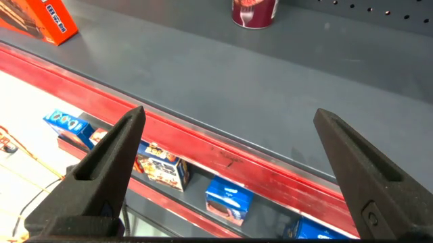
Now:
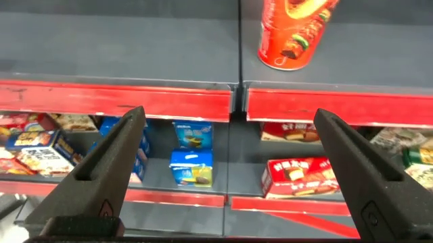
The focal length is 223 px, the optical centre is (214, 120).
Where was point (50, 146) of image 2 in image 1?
[175, 165]
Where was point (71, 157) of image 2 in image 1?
[183, 178]
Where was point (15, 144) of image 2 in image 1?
[146, 151]
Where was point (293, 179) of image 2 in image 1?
out of view
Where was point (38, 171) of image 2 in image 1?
[148, 174]
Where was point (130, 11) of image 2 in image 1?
[333, 74]
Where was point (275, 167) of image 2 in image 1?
out of view
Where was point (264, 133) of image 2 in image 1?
hidden
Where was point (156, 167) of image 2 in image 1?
[258, 213]
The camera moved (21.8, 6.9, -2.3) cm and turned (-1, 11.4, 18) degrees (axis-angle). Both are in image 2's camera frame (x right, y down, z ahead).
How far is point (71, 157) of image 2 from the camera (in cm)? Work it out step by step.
Match in image 1: (183, 178)
Lens distortion: small
Without the rotation = (183, 178) rotated by (1, -11.4, -18) degrees = (157, 190)
Shift in x = 157 − 71 = 86 px
Pixels from centre = 157 − 214 = -57 px
Depth = (focal length × move right − pixels from centre × move ahead) / shift = (223 × 21.8 − (-57) × (-2.3)) / 86 = (4861.4 − 131.1) / 86 = 4730.3 / 86 = 55.0 cm
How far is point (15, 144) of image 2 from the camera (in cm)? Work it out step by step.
Match in image 1: (146, 151)
Lens distortion: small
Without the rotation = (146, 151) rotated by (1, -11.4, -18) degrees = (109, 178)
Shift in x = 109 − 15 = 94 px
Pixels from centre = 109 − 214 = -105 px
Depth = (focal length × move right − pixels from centre × move ahead) / shift = (223 × 21.8 − (-105) × (-2.3)) / 94 = (4861.4 − 241.5) / 94 = 4619.9 / 94 = 49.1 cm
